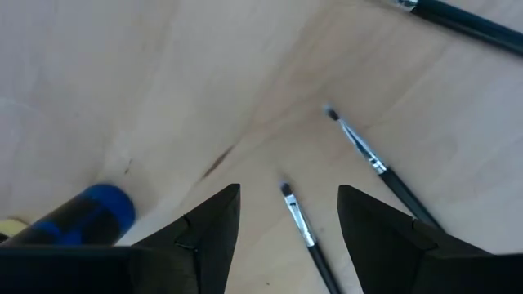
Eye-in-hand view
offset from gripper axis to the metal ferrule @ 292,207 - Right 4 millimeters, then down 17 millimeters
